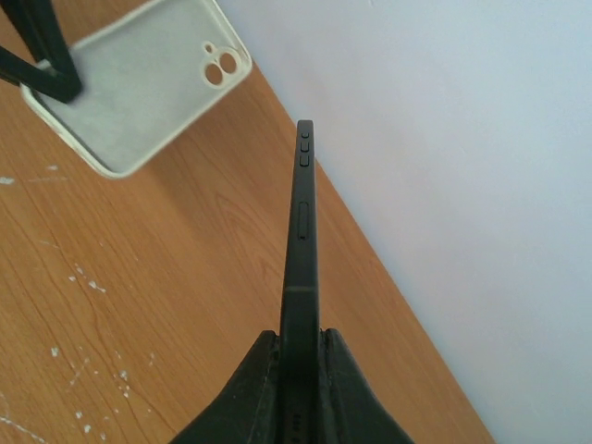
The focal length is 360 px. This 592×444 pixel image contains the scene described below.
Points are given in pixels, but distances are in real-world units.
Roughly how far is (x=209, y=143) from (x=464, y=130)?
1.018ft

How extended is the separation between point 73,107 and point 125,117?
0.100ft

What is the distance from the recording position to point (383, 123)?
0.486 m

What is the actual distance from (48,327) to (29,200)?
0.112 meters

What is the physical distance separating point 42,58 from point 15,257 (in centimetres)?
16.9

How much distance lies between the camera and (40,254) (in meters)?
0.301

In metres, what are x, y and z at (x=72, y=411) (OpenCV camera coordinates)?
(-0.172, 0.147, 0.276)

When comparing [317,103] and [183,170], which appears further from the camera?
[317,103]

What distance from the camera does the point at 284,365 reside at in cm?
7.2

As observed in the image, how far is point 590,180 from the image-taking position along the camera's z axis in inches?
14.66

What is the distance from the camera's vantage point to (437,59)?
414 mm

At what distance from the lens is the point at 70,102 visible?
214mm

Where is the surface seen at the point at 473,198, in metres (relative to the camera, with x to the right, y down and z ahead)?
(0.223, -0.027, 0.453)

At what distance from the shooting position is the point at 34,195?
315mm

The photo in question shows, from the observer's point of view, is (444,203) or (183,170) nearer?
(183,170)

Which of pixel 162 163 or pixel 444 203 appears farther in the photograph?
pixel 444 203

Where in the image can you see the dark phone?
[298,231]

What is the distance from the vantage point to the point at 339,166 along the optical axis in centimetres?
55.7
